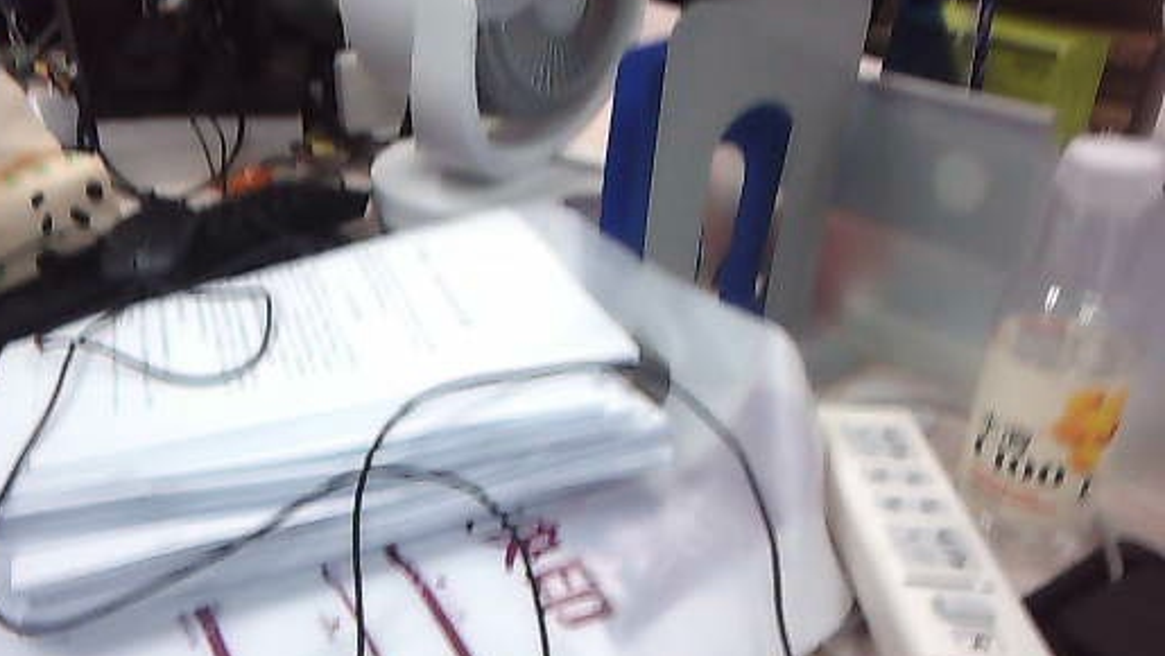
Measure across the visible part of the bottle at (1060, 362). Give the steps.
Physical size ≈ 19.1 cm
Opposite edges: (1014, 537), (1120, 139)
Size in pixels = √((1120 - 1014)² + (537 - 139)²) = 412 px
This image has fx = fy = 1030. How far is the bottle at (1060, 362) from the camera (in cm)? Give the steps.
Depth = focal length · physical size / size in pixels = 1030 · 19.1 / 412 = 47.8 cm
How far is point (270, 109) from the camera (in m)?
0.953
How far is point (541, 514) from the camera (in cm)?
49.2
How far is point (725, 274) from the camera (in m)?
0.689
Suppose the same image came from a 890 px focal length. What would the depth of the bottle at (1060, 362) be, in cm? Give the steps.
Depth = focal length · physical size / size in pixels = 890 · 19.1 / 412 = 41.3 cm
